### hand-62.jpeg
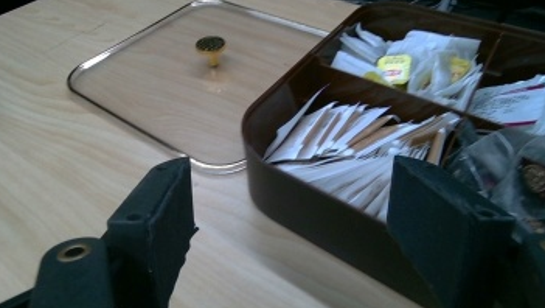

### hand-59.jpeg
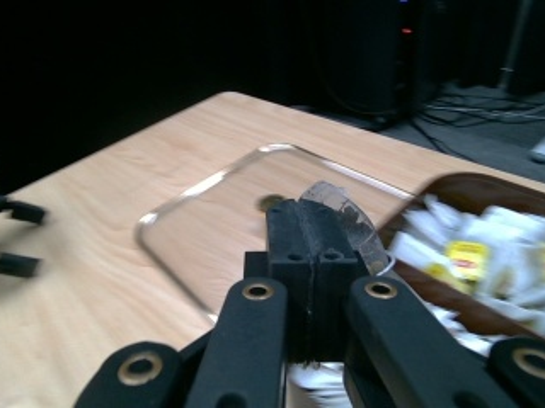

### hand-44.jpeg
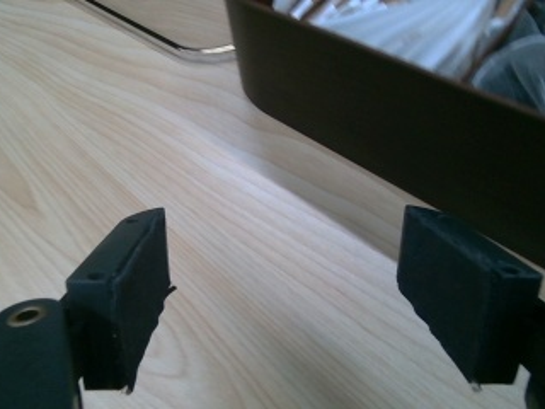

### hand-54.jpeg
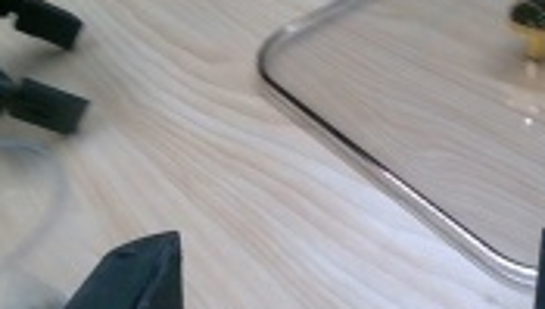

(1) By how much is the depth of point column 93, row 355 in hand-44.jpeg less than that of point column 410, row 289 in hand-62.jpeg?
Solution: 13.6 cm
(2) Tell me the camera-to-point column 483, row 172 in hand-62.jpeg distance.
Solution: 21.1 cm
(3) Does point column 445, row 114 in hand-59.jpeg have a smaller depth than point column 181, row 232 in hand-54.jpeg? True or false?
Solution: False
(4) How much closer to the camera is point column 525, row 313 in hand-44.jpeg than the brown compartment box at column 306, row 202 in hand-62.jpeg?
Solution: 13.5 cm
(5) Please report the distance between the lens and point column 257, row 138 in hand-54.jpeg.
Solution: 37.0 cm
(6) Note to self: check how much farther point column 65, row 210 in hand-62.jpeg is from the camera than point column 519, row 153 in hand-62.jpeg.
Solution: 5.3 cm
